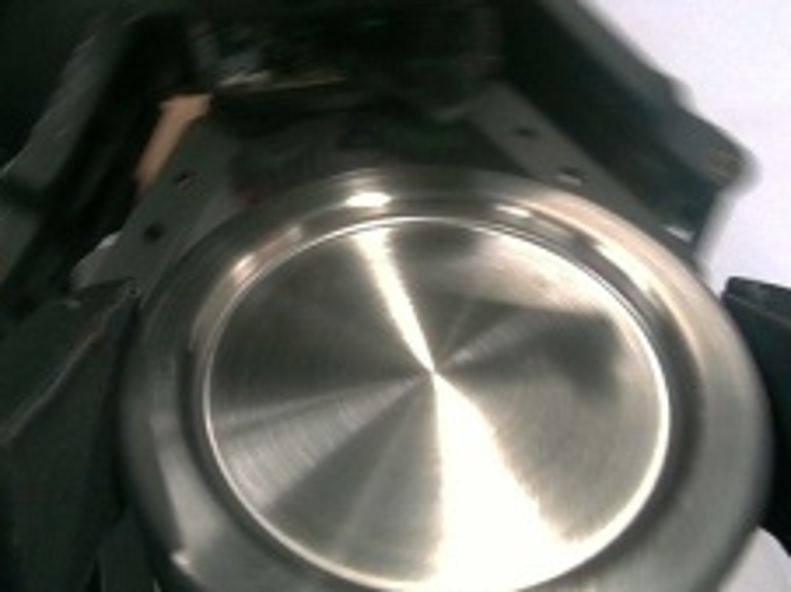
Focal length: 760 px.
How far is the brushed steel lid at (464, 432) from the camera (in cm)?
7.8
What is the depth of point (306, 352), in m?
0.081
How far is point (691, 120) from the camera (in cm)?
13.2
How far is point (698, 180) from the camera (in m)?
0.129
